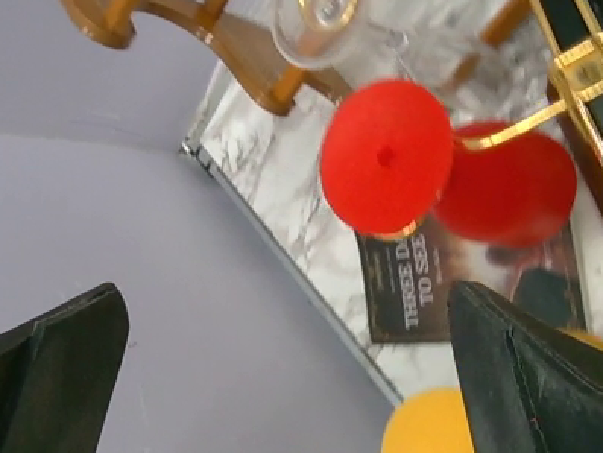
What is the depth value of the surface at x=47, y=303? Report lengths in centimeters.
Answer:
50.2 cm
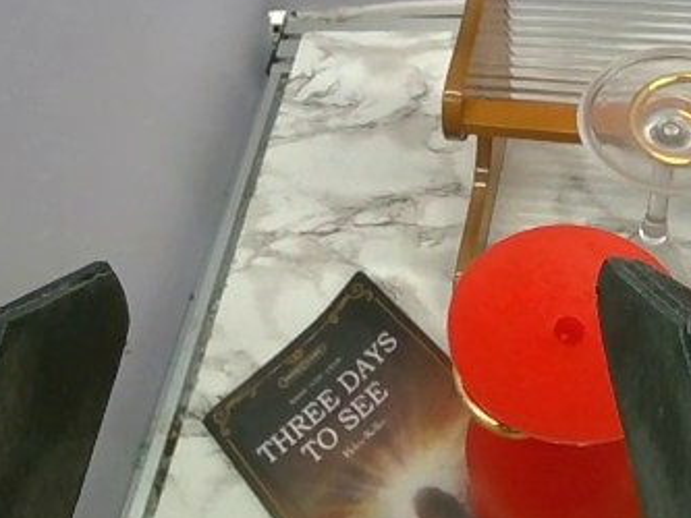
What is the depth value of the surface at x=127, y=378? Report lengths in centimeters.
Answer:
56.6 cm
